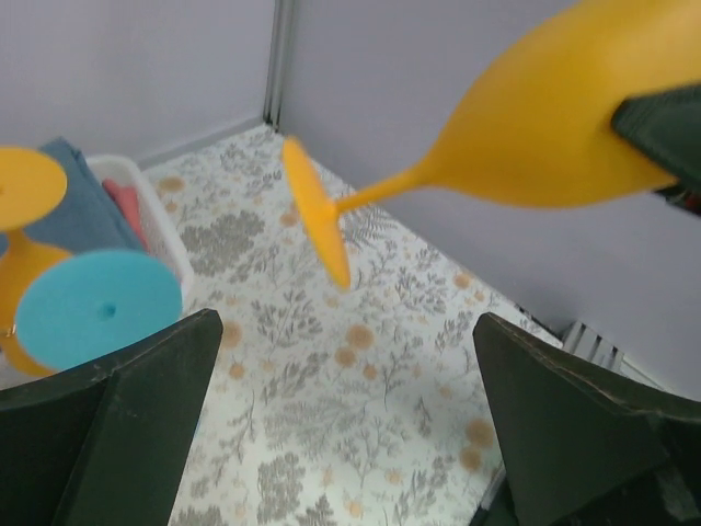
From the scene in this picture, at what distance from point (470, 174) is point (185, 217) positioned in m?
0.582

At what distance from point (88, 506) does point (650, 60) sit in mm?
201

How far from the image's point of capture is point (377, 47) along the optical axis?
0.699 metres

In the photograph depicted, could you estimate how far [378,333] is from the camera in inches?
24.25

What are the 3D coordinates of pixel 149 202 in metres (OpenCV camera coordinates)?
(-0.256, -0.084, 0.533)

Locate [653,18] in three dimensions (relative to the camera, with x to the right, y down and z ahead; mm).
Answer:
(103, -86, 144)

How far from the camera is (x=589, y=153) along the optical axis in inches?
6.19

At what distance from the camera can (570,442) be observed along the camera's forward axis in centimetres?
8.6

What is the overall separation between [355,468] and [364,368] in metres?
0.129

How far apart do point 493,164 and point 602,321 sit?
25.28 inches

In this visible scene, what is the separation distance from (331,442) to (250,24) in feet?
2.276

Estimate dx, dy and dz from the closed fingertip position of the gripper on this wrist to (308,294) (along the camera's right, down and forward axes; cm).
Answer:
(-6.2, 1.9, 48.2)

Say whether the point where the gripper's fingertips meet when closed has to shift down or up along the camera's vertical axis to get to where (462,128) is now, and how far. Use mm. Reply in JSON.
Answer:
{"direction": "up", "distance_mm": 77}

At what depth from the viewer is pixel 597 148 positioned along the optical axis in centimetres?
15.6

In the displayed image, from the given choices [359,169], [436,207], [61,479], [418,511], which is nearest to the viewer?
[61,479]

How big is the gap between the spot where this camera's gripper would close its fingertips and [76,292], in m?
0.155

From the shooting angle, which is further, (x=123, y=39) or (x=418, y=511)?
(x=123, y=39)

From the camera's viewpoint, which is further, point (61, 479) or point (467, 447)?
point (467, 447)

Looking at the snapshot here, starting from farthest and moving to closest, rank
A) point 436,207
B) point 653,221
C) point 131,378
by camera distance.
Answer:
point 436,207 → point 653,221 → point 131,378

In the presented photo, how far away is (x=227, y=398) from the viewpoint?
1.656 ft

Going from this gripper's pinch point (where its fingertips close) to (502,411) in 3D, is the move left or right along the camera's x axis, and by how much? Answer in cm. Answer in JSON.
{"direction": "right", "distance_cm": 4.8}

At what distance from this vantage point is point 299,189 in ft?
0.586

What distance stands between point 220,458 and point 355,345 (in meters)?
0.222

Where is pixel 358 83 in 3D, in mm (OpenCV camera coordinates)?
(10, -330, 757)

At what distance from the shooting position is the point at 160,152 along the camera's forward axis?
0.748 m

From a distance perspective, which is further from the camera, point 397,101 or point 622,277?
point 397,101

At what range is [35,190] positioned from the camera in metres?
0.254
